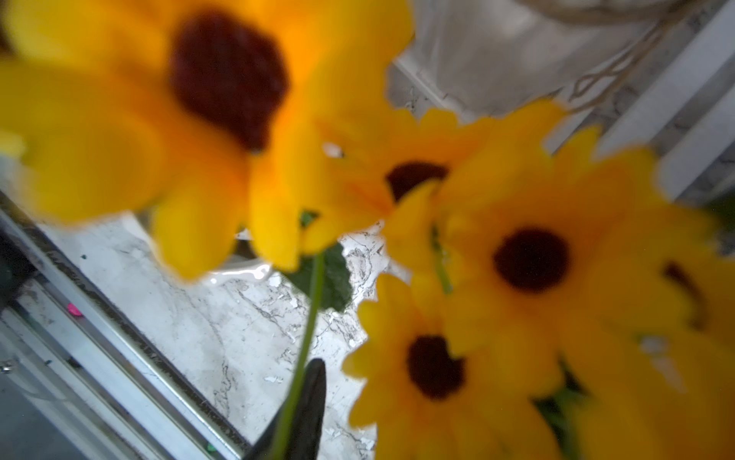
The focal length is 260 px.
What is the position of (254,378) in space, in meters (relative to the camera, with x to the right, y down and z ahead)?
(-0.083, 0.101, 0.185)

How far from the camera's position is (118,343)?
18.6cm

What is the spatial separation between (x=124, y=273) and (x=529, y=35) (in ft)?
0.851

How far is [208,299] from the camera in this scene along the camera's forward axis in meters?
0.181

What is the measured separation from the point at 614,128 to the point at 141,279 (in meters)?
0.314

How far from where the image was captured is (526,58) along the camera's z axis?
8.7cm

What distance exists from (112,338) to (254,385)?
0.107 m

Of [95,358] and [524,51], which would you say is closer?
[524,51]

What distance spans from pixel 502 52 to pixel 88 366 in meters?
0.312

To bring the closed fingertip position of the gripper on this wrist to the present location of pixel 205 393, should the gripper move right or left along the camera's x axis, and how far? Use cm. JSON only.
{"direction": "left", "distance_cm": 12.1}

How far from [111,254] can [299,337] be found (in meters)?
0.144

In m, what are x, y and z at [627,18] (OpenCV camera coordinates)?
(0.070, -0.053, 0.069)

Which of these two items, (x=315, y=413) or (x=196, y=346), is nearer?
(x=315, y=413)

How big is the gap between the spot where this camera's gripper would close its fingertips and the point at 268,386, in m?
0.129

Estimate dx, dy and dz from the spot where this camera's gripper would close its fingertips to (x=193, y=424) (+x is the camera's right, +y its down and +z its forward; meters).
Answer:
(-0.132, 0.085, 0.096)

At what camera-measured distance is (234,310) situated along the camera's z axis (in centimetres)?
18.0

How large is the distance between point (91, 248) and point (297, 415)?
211mm

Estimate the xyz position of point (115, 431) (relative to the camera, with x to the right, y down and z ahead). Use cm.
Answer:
(-19.3, 14.4, 19.5)

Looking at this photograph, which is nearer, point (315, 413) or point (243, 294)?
point (315, 413)

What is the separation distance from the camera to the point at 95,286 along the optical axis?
186 mm

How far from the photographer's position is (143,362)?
0.188m

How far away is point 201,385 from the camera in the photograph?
18.8cm

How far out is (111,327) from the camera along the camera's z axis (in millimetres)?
185

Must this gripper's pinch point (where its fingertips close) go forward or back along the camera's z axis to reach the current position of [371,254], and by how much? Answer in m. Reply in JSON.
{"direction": "forward", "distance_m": 0.075}

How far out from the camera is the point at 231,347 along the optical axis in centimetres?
18.4
